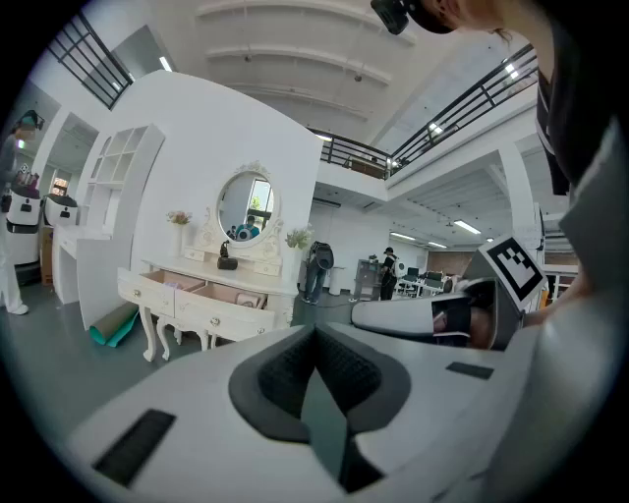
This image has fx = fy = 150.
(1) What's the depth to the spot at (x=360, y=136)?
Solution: 382.2 centimetres.
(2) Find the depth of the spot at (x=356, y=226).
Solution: 397.2 centimetres.
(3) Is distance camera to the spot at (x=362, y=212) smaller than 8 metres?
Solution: Yes.
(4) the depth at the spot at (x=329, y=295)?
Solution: 349.3 centimetres.
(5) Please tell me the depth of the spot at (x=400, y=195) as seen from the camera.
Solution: 259.3 centimetres.
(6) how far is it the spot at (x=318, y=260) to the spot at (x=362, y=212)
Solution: 236.7 centimetres.
